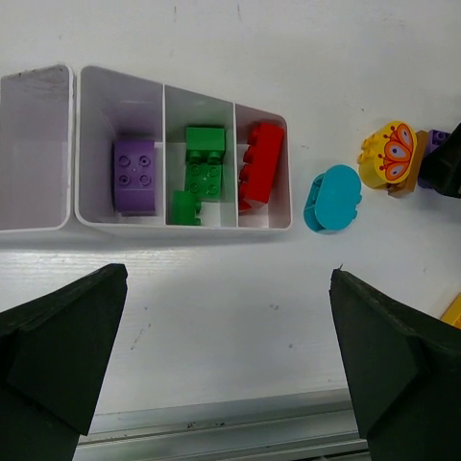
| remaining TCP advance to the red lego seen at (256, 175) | 142 mm |
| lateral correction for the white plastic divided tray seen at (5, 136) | left |
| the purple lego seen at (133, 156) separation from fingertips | 194 mm |
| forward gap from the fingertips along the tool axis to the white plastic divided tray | 105 mm |
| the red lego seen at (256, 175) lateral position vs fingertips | right 17 mm |
